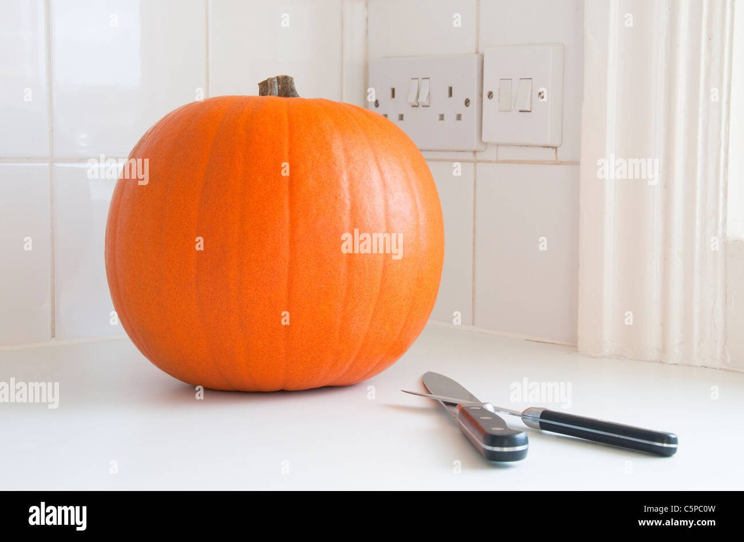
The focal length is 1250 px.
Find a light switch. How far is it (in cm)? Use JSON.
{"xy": [523, 94], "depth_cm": 107.1}
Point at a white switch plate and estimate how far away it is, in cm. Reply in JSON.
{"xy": [441, 99], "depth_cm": 112.9}
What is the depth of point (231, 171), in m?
0.868
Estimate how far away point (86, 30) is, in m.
1.021
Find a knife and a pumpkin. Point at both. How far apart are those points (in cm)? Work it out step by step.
Knife: at (585, 427), depth ≈ 81.0 cm
Pumpkin: at (275, 243), depth ≈ 86.1 cm
Gap in the image plane ≈ 23.7 cm
Depth gap = 86.1 - 81.0 = 5.1 cm
Total distance = √(gap in the image plane² + depth gap²) = √(23.7² + 5.1²) = 24.2 cm
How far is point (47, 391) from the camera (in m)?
0.919
